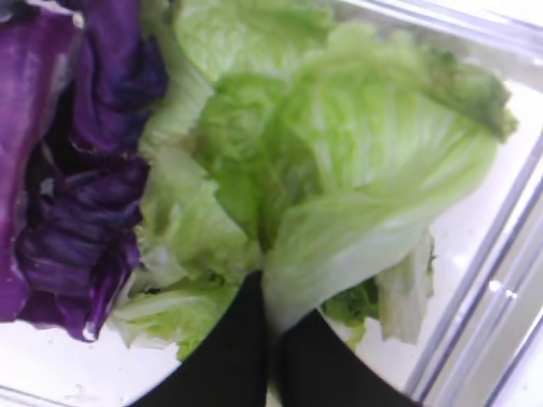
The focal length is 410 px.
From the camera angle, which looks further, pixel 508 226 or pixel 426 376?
pixel 426 376

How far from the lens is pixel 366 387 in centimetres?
6.6

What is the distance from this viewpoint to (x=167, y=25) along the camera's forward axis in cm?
10.0

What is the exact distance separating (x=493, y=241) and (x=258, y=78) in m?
0.103

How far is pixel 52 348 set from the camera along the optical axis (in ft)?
0.580

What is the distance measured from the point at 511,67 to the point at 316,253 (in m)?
0.087

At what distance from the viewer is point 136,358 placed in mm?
175

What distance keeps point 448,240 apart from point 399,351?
51 millimetres

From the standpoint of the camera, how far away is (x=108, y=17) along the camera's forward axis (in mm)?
92

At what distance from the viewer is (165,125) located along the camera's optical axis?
10.7cm

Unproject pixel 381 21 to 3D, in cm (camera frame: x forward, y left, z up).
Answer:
(12.2, -3.2, 5.0)

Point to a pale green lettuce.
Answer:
[356,195]

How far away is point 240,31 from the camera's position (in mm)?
101

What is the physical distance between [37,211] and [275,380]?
87 mm

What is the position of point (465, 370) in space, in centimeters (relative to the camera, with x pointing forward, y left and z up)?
(16.8, -7.7, -7.2)

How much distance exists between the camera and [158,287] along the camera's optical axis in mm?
134

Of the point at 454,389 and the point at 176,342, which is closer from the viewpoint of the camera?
the point at 176,342

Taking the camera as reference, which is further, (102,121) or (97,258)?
(97,258)
